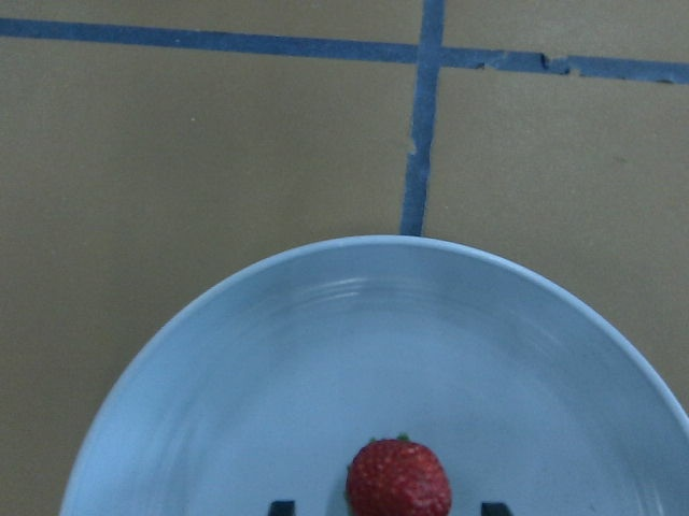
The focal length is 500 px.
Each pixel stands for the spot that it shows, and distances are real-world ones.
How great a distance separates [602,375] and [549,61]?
0.13 metres

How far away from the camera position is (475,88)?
20.9 centimetres

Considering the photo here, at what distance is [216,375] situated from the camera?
0.18 m

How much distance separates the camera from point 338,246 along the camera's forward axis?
0.17 m

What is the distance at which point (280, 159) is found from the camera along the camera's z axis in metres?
0.21

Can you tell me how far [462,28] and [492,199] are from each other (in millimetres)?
80

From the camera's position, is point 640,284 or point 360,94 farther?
point 360,94

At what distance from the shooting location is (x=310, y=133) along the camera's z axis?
209 mm

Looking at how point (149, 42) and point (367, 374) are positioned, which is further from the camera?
point (149, 42)

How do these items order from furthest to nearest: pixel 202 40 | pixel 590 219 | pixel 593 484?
pixel 202 40 → pixel 590 219 → pixel 593 484

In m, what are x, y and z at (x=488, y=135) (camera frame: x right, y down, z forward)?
(0.058, -0.049, 0.203)

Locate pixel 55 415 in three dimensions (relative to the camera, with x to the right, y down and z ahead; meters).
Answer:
(-0.110, 0.060, 0.188)

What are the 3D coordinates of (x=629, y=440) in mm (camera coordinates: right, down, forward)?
(91, 59, 160)

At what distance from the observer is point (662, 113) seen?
201 millimetres

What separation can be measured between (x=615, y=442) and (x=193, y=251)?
167 mm

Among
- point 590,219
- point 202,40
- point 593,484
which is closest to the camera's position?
point 593,484

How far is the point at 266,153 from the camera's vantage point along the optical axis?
0.21 metres

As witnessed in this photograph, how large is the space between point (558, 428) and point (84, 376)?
0.17 metres

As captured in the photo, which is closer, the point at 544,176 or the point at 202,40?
the point at 544,176

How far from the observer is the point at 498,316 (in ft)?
0.57

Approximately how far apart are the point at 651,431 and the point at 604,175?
0.10 metres

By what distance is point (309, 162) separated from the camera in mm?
206

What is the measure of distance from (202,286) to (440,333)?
0.307 feet
